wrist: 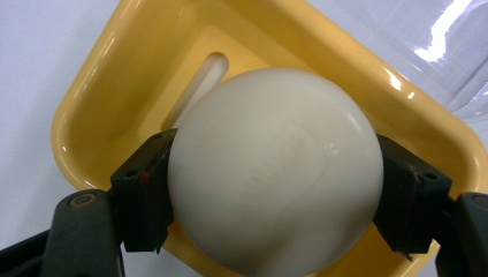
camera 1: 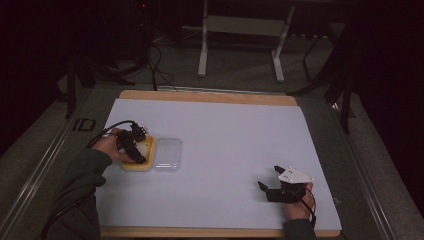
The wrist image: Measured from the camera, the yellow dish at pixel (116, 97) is 95 millimeters away.
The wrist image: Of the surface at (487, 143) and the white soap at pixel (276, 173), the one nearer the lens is the white soap at pixel (276, 173).
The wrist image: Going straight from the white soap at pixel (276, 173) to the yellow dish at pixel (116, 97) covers 68 millimeters.
